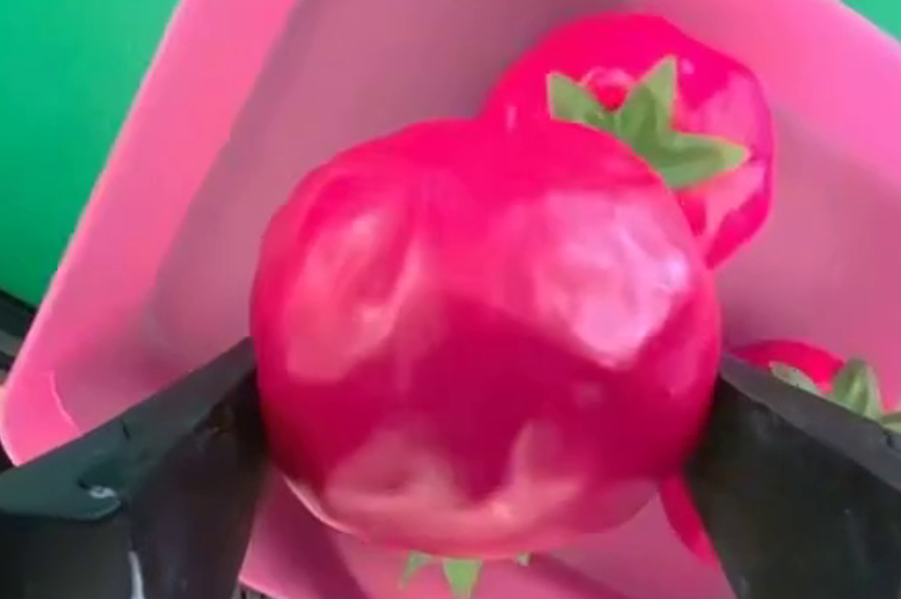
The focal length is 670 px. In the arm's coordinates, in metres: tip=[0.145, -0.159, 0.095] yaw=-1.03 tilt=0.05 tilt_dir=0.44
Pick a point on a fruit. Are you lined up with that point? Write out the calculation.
Fruit: at (483, 308)
Going straight down, the gripper lands at: (453, 369)
Error right in the image ≈ 0.000 m
Error up in the image ≈ 0.022 m
Image right, in the arm's axes = (cos(yaw), sin(yaw)) = (cos(-1.03), sin(-1.03)) = (0.515, -0.857)
Image up, in the arm's axes = (-sin(yaw), cos(yaw)) = (0.857, 0.515)
Move = error right × image right + error up × image up = 0.000 × (0.515, -0.857) + 0.022 × (0.857, 0.515) = (0.019, 0.011) m
New position = tip + move = (0.145, -0.159) + (0.019, 0.011) = (0.164, -0.148) m
Distance to move = √(0.019² + 0.011²) = 0.022 m
Lined up (within 0.02 m)? 0.022 ≥ 0.02, so no
